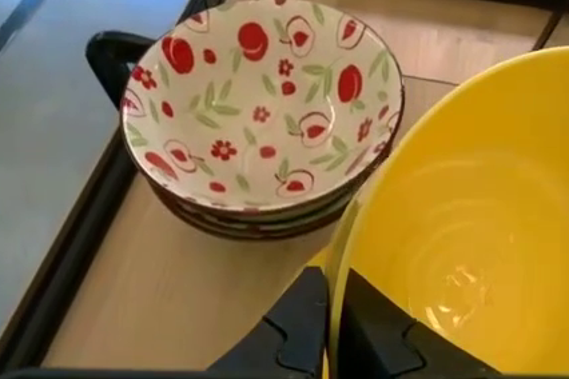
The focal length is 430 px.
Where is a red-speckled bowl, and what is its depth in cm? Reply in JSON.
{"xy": [262, 99], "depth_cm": 23.4}
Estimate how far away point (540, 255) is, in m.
0.142
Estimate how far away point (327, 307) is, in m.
0.082
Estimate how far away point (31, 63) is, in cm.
150.7
